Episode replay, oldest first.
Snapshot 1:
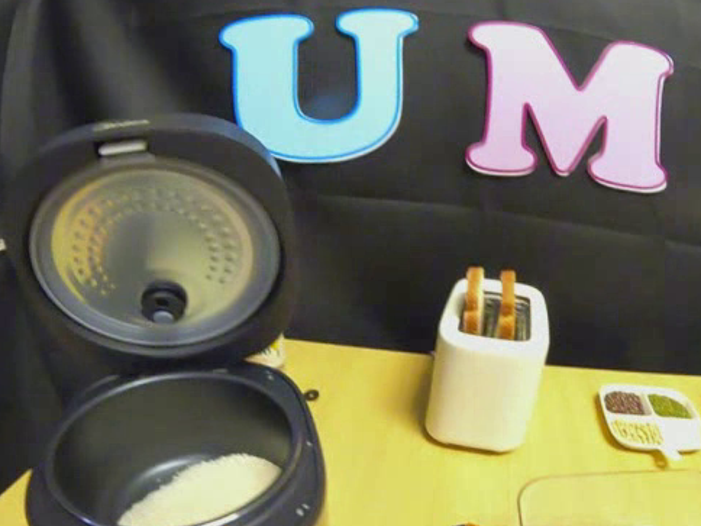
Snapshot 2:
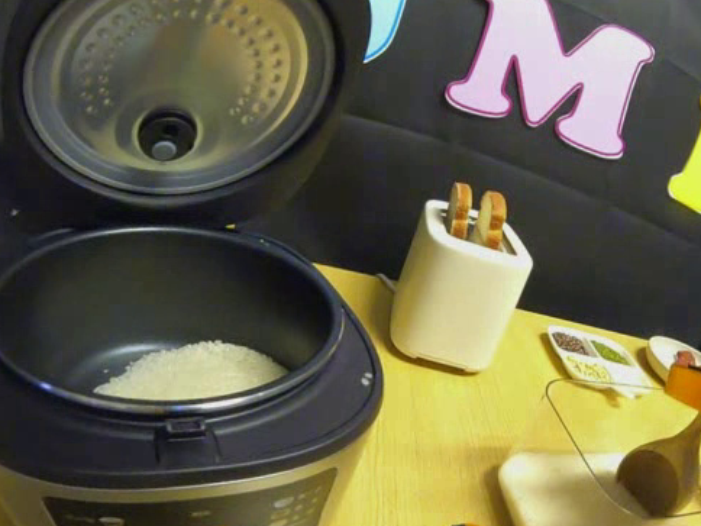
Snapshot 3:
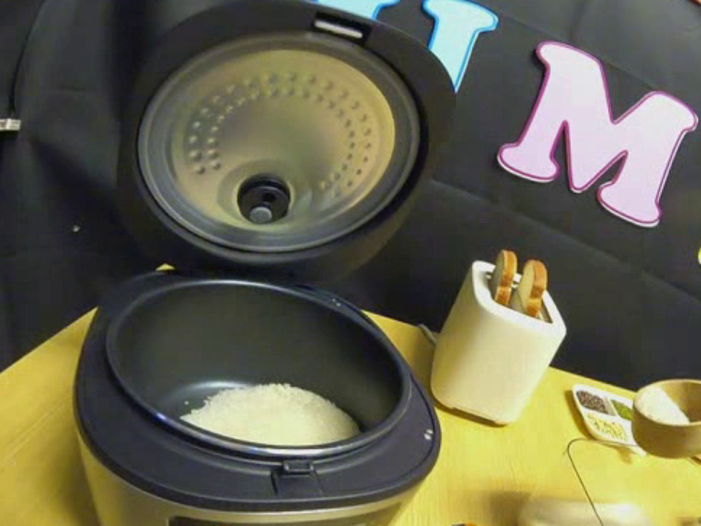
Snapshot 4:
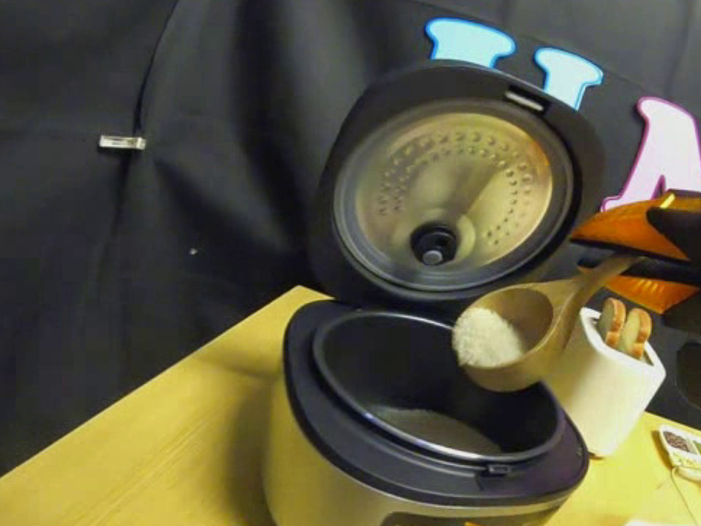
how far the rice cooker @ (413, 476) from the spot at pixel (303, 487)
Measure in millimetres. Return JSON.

{"answer_mm": 68}

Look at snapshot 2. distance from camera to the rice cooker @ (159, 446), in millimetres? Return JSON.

{"answer_mm": 150}

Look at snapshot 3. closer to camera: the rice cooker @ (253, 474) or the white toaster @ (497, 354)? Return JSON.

{"answer": "rice cooker"}

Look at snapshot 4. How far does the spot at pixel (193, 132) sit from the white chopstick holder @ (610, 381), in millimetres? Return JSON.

{"answer_mm": 848}

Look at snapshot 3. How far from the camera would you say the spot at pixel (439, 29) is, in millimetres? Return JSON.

{"answer_mm": 710}

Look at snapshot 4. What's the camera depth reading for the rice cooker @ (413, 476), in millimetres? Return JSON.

{"answer_mm": 220}

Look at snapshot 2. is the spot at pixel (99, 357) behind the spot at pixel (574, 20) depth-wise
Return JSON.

{"answer": false}

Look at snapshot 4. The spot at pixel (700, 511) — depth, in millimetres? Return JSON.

{"answer_mm": 423}

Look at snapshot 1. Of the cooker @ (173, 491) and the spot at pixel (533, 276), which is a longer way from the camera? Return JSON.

{"answer": "spot at pixel (533, 276)"}

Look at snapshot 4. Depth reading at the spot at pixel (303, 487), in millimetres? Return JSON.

{"answer_mm": 240}

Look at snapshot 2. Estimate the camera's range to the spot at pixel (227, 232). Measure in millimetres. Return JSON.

{"answer_mm": 337}

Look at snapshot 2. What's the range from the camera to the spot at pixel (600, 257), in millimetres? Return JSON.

{"answer_mm": 820}

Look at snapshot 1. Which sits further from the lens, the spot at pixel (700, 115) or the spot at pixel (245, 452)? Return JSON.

{"answer": "spot at pixel (700, 115)"}

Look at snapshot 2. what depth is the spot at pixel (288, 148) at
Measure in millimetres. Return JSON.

{"answer_mm": 336}

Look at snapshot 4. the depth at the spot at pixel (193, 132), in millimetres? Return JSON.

{"answer_mm": 838}

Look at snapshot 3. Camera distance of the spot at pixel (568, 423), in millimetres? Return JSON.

{"answer_mm": 599}

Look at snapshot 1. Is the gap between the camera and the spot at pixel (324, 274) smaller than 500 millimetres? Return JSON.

{"answer": false}

